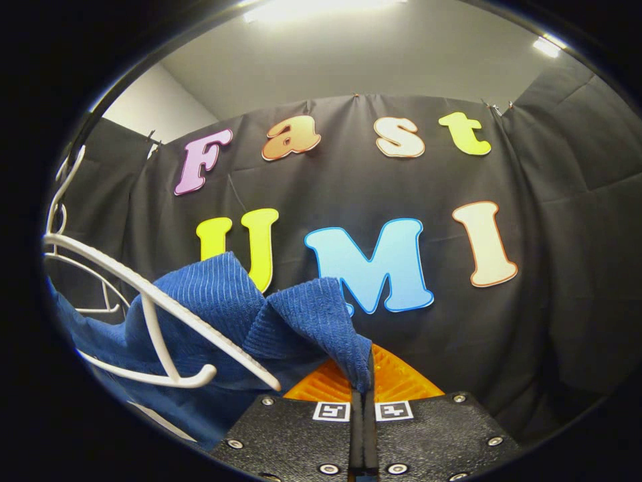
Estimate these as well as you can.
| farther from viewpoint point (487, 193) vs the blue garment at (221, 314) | Point (487, 193). |
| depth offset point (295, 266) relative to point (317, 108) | -5.9 in. |
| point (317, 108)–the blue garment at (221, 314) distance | 37.2 in. |
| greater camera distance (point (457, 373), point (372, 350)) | Point (457, 373). |
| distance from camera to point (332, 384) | 3.5 in. |
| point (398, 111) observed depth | 27.6 in. |
